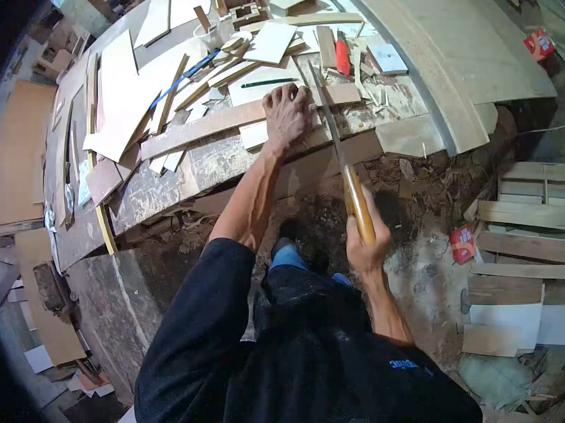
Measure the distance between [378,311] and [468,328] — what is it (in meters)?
2.039

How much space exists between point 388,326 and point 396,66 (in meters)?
0.612

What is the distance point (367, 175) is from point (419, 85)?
88.9cm

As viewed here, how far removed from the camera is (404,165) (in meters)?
1.246

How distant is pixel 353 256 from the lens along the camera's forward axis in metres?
0.328

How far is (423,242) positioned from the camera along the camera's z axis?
4.099 feet

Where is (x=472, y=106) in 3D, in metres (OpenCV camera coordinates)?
(0.523, -0.303, 0.378)

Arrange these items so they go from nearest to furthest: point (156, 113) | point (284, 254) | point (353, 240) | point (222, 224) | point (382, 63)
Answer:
point (222, 224) → point (353, 240) → point (382, 63) → point (156, 113) → point (284, 254)

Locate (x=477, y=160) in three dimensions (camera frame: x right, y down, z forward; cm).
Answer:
(151.0, -40.4, 115.2)

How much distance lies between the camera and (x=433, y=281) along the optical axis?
1237 mm

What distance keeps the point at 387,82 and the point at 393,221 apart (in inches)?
41.32

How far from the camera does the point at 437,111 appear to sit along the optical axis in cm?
39.3

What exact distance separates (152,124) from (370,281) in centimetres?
62.6

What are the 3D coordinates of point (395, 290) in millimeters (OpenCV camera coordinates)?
(777, 557, 1290)

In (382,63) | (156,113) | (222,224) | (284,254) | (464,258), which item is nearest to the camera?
(222,224)

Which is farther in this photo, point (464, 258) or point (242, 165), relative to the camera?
point (464, 258)

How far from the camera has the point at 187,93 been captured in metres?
0.477

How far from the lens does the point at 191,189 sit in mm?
484

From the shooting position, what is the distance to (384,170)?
1267mm

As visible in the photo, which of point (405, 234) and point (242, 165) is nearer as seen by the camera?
point (242, 165)

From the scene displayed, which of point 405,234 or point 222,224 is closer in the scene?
point 222,224

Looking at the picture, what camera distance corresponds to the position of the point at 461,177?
3.908ft

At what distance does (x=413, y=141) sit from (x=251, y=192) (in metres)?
0.394
